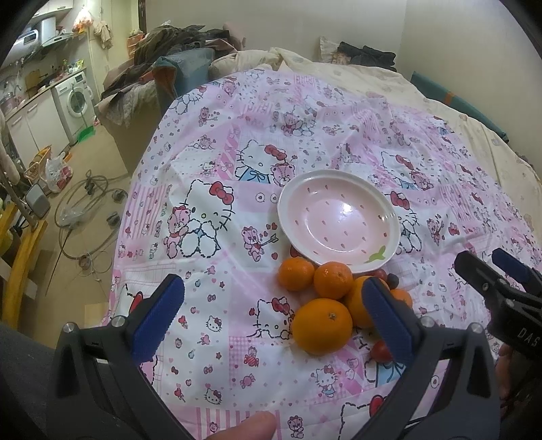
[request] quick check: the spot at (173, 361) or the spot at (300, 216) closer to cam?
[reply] The spot at (173, 361)
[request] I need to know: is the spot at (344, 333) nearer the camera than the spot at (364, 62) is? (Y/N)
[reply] Y
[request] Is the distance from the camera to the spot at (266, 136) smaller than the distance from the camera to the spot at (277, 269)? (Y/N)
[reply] N
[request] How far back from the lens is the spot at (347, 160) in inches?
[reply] About 16.7 in
